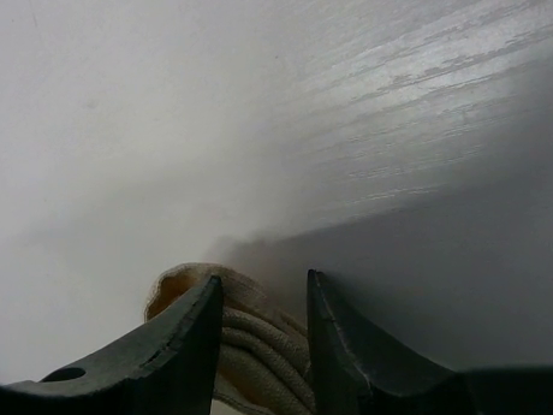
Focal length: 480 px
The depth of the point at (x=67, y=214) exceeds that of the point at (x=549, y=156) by 6 inches.
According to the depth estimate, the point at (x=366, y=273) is 5 inches from the camera.
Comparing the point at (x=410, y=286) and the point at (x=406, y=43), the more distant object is the point at (x=410, y=286).
